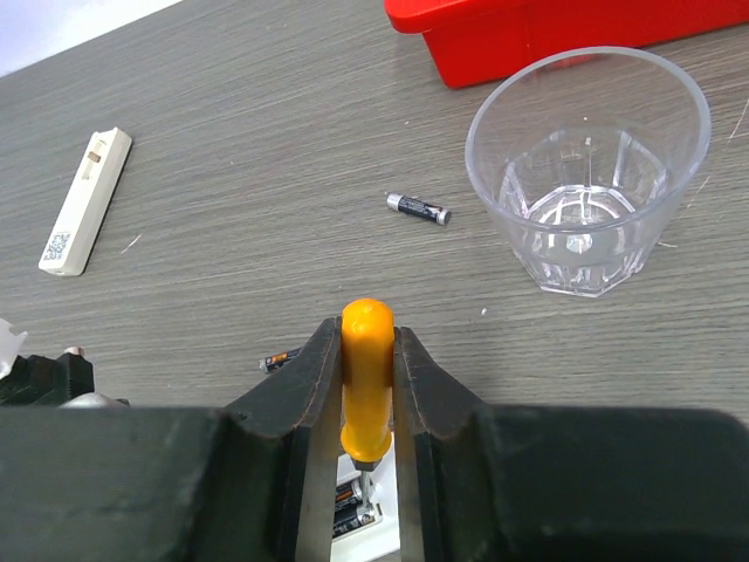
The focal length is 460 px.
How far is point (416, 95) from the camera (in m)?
0.328
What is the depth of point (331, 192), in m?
0.324
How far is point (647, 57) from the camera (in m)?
0.169
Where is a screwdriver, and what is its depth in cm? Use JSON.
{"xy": [368, 334], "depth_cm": 12.3}
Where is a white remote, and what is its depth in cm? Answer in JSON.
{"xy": [68, 248], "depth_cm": 39.0}
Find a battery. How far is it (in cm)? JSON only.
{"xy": [402, 204], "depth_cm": 28.5}
